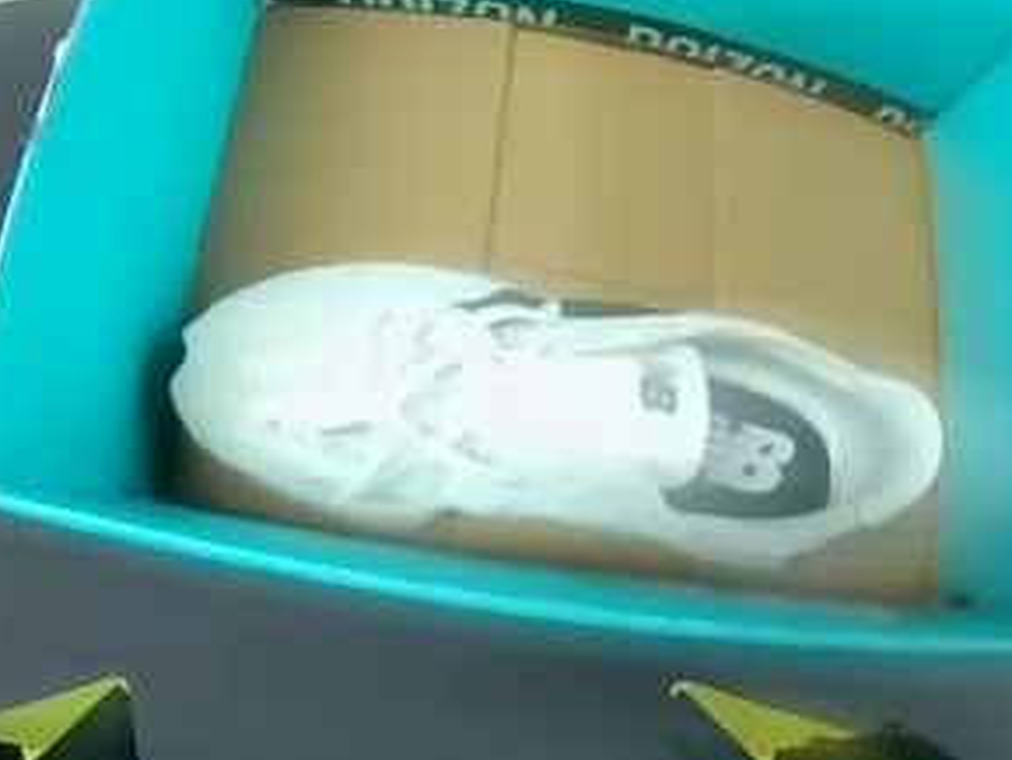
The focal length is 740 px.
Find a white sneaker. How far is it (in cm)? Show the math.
Pixel: (390, 394)
Edges: (547, 516), (568, 304)
Span in the image = √((568 - 547)² + (516 - 304)²) = 213 px
True span ≈ 7.2 cm
Distance from the camera = focal length × true span / span in the image = 740 × 7.2 / 213 = 25.0 cm
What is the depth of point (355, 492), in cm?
26.1
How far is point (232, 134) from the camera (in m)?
0.348
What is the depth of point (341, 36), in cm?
35.4
